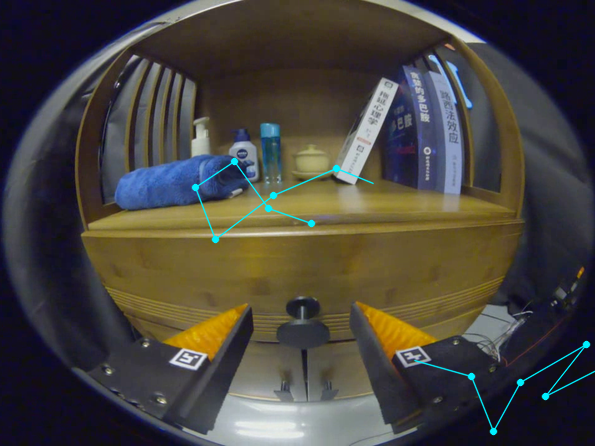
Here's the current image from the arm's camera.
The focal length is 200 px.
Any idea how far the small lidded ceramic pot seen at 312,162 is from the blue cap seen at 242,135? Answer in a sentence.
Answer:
They're about 17.0 cm apart.
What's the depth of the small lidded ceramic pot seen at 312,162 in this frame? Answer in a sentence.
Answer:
Its depth is about 36.7 cm.
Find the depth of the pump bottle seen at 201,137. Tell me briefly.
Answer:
Somewhere near 37.2 cm.
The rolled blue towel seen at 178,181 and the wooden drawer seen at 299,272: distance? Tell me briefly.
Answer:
Around 17.0 cm, point to point.
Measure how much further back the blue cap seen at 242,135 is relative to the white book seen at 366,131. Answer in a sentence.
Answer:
The blue cap seen at 242,135 is farther by 9.8 cm.
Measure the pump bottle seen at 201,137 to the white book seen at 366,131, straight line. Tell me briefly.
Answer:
~33.7 cm
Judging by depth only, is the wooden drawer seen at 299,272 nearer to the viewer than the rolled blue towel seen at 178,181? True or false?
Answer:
true
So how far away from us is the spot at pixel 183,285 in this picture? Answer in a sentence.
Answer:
It's roughly 15.1 cm from the lens.
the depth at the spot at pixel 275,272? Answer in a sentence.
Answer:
The camera is 14.3 cm from the spot at pixel 275,272.
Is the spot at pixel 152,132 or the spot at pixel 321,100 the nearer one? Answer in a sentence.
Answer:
The spot at pixel 152,132 is the nearer one.
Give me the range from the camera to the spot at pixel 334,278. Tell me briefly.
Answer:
Roughly 14.4 cm from the viewpoint.
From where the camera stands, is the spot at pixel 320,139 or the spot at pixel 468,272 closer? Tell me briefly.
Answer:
Looks like the spot at pixel 468,272.
